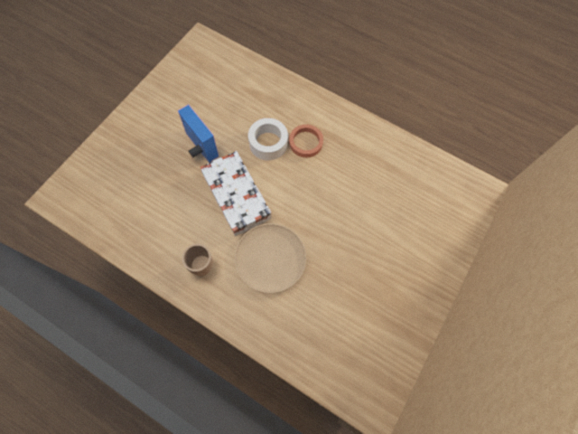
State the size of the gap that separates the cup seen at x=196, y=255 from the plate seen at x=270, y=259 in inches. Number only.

2

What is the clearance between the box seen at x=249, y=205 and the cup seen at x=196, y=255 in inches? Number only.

3

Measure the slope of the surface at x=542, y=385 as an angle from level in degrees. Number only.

90

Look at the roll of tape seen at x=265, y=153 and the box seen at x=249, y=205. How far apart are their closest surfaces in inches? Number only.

2

